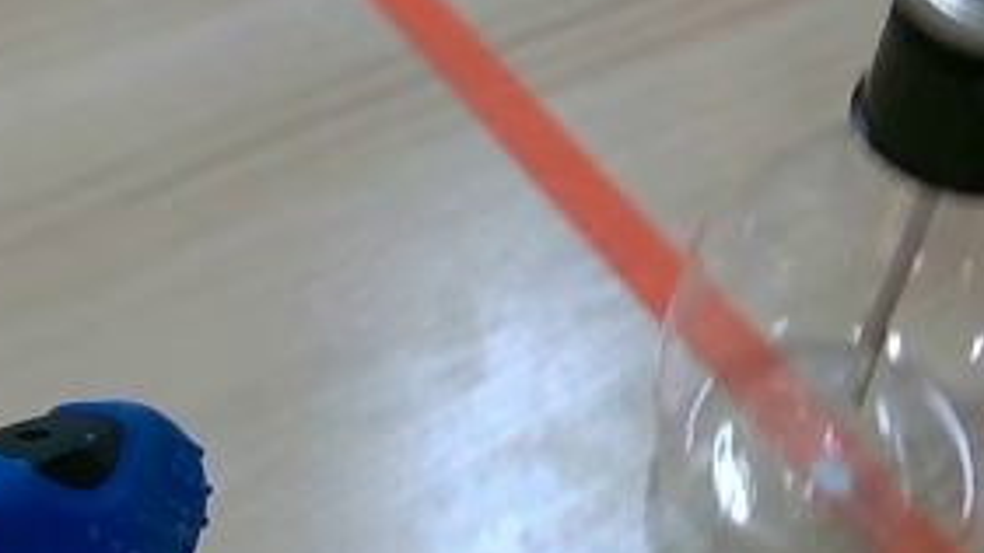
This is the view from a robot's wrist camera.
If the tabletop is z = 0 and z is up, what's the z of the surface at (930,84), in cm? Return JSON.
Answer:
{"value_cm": 13.5}
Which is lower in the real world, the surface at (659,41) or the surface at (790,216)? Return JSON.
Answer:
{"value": "surface at (659,41)"}
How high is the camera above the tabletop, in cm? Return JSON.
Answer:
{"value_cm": 28.6}
